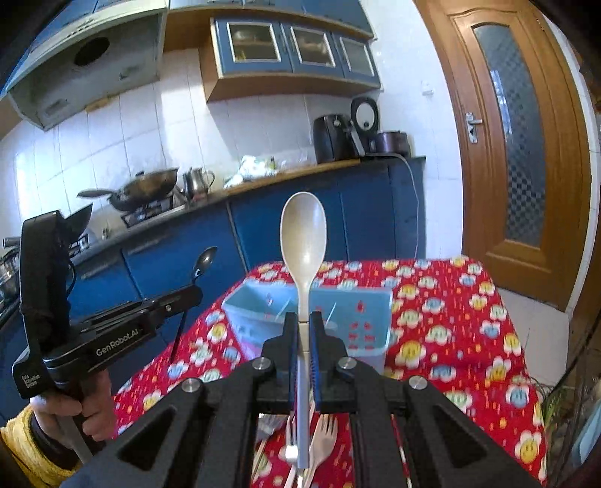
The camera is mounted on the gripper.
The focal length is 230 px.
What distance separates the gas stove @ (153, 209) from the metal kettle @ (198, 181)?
28.5 cm
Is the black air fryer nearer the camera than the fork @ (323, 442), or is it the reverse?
the fork
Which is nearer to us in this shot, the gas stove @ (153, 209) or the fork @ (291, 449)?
the fork
